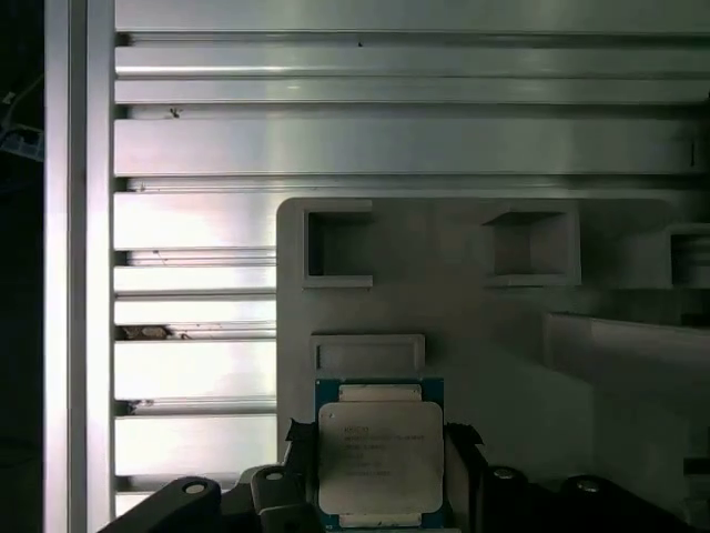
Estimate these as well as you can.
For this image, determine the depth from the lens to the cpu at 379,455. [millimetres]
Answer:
148
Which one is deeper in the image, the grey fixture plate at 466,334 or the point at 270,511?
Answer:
grey fixture plate at 466,334
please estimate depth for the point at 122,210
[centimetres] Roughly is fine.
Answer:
23
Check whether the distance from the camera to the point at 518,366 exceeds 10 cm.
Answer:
Yep
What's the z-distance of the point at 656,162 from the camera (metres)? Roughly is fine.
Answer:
0.24
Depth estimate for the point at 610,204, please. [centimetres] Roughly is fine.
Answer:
24
